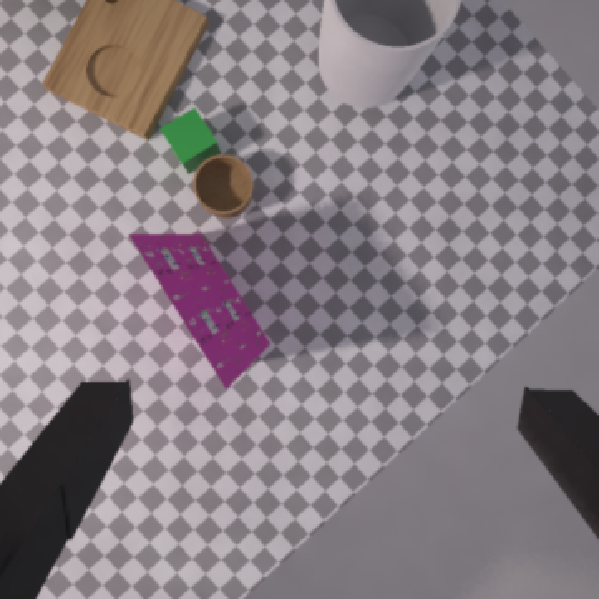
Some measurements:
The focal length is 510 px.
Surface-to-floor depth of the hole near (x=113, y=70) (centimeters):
0.5 cm
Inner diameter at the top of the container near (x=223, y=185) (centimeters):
4.6 cm
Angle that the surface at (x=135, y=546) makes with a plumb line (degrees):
90 deg
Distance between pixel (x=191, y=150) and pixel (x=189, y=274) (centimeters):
11.4 cm
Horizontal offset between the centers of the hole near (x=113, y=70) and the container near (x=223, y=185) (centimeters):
13.9 cm
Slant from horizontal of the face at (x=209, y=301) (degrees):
75 deg
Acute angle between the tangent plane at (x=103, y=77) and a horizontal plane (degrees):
0 deg
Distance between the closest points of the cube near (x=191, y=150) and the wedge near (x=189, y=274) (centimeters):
5.4 cm
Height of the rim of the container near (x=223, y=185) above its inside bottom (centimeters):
2.4 cm
